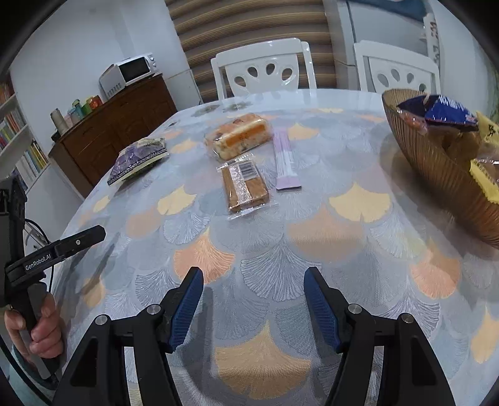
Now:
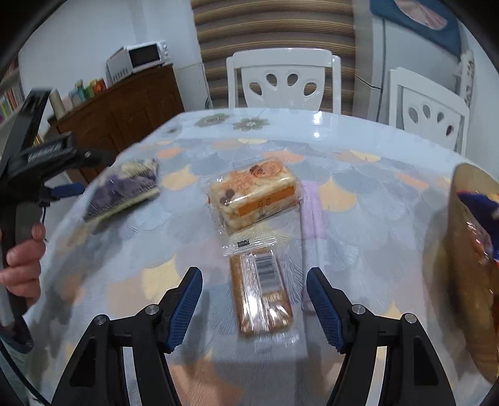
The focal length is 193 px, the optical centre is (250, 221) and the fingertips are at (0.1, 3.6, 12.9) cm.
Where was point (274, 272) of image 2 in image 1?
[252, 169]
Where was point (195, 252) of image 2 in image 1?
[197, 179]
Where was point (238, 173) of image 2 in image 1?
[224, 125]
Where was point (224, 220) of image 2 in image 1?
[217, 151]
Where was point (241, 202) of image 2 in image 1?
[227, 137]
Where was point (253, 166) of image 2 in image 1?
[235, 120]
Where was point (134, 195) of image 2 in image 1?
[149, 157]
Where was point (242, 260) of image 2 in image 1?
[231, 172]
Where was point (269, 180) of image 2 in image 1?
[246, 123]
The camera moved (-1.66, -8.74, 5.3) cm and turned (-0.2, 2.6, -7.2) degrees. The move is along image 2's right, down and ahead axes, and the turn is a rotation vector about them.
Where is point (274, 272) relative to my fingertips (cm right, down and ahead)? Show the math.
Match in image 1: (252, 169)
Lens distortion: small
Without the rotation = (252, 169) rotated by (0.2, -2.6, 7.2) degrees = (250, 168)
Parallax in y = 168 - 272 = -104 px
Pixels from centre = 168 - 221 = -53 px
Depth = (focal length * move down - pixels from centre * move ahead) / parallax = (193 * (-8.74) - (-53) * 5.3) / (-104) = (-1686.82 - (-280.9)) / (-104) = -1405.92 / (-104) = 13.5 cm
Right of the camera = (x - centre x) * depth / focal length = (274 - 250) * 13.5 / 193 = 1.7 cm
Down from the camera = (y - centre y) * depth / focal length = (272 - 221) * 13.5 / 193 = 3.6 cm
Offset = (right, down, depth) - fingertips = (1.7, 3.6, 13.5) - (0.1, 3.6, 12.9) = (1.6, 0.0, 0.6) cm
Between the fingers? maybe
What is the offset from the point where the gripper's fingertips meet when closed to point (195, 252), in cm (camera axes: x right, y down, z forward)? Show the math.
Match in image 1: (197, 179)
Lens distortion: small
Without the rotation = (197, 179) rotated by (0.2, -2.6, 7.2) degrees = (193, 171)
Parallax in y = 171 - 252 = -81 px
Pixels from centre = 171 - 221 = -50 px
Depth = (focal length * move down - pixels from centre * move ahead) / parallax = (193 * (-8.74) - (-50) * 5.3) / (-81) = (-1686.82 - (-265)) / (-81) = -1421.82 / (-81) = 17.6 cm
Right of the camera: about -5.2 cm
Down from the camera: about 2.9 cm
Offset = (right, down, depth) - fingertips = (-5.2, 2.9, 17.6) - (0.1, 3.6, 12.9) = (-5.3, -0.7, 4.7) cm
Between the fingers? no
